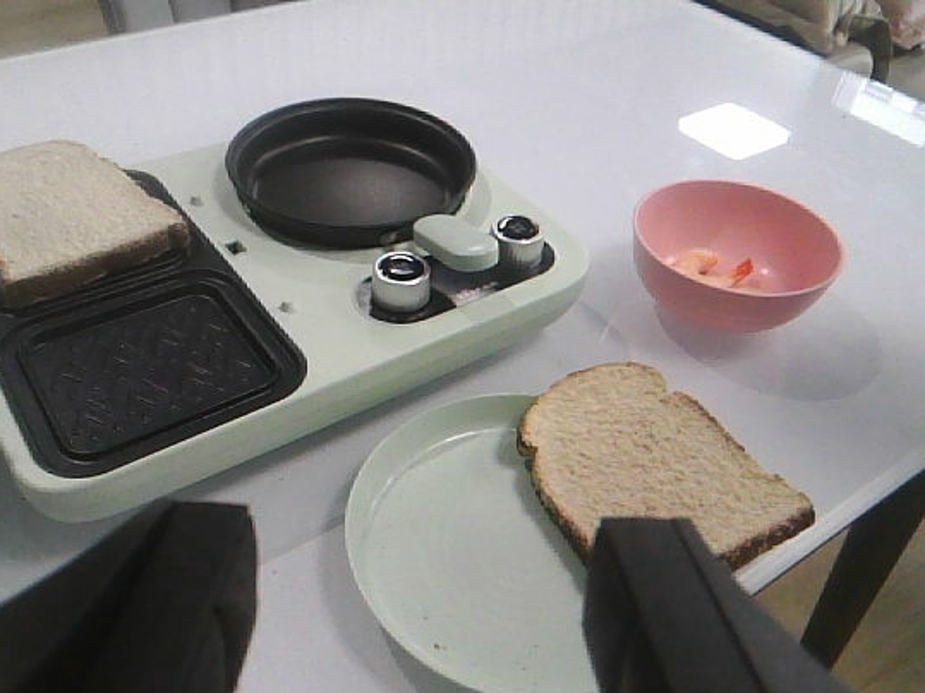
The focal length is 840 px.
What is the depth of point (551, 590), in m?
0.419
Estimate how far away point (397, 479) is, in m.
0.459
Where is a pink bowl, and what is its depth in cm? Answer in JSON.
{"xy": [740, 222], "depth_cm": 61.0}
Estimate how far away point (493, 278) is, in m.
0.506
